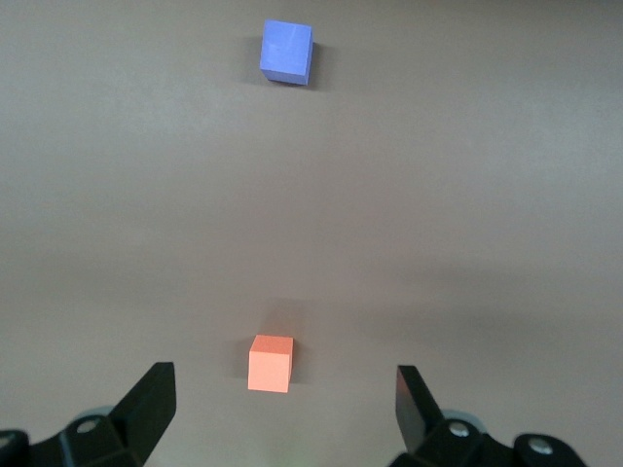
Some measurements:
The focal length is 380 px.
### With an aperture of 2.7 cm, is the gripper too narrow for the orange block @ <271, 350>? Format: JSON
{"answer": true}

### Relative to the blue block @ <288, 41>, where is the orange block @ <271, 350> along the camera's left/right, up/down and forward/back axes? Measure in centimeters. No need to be exact. Count left and down and forward as positive. Format: JSON
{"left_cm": 3, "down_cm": 42, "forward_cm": 9}

